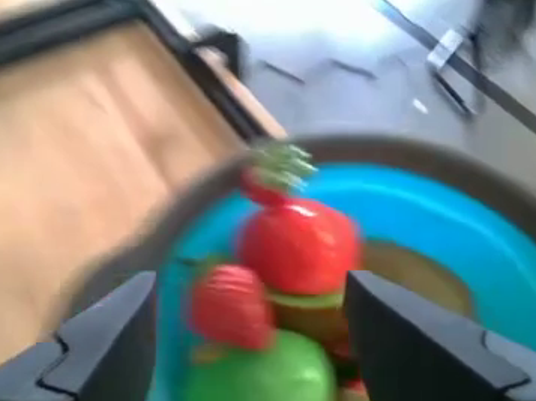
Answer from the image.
(1) If the hand sits mid-frame, which side of it, left or right, has more room to spare because of the blue bowl at (409, 211)?
1. left 2. right
Solution: 1
(2) To centre the blue bowl at (409, 211) in the photo, should the blue bowl at (409, 211) be slid right or left, as seen from the camera?
1. left 2. right
Solution: 1
